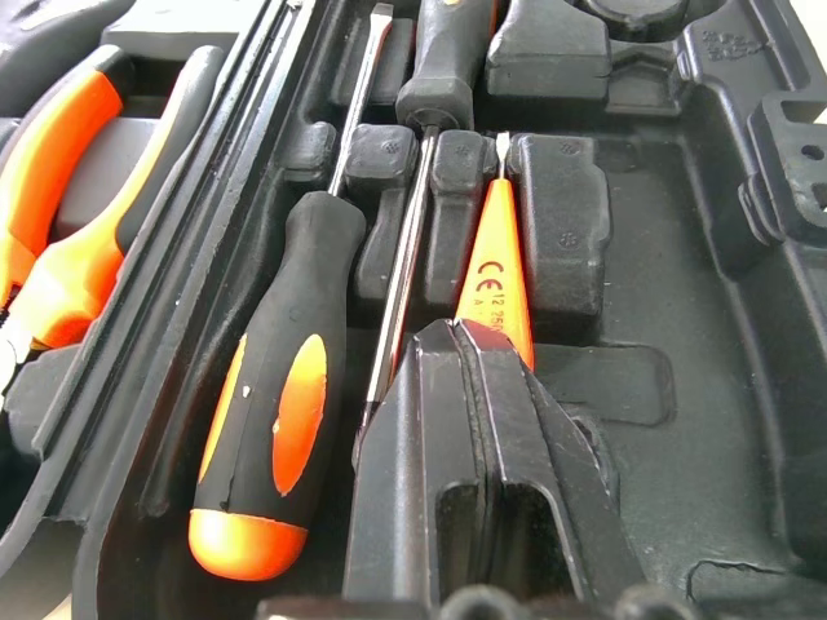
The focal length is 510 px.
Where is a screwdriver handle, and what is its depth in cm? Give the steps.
Pixel: (455, 29)
Edges: (415, 55), (478, 69)
Apparent size = sqrt((478 - 415)^2 + (69 - 55)^2) = 65 px
Actual size: about 1.8 cm
Depth = focal length * actual size / apparent size = 510 * 1.8 / 65 = 14.1 cm
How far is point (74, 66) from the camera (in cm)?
16.2
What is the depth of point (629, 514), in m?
0.098
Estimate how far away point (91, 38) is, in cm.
16.5
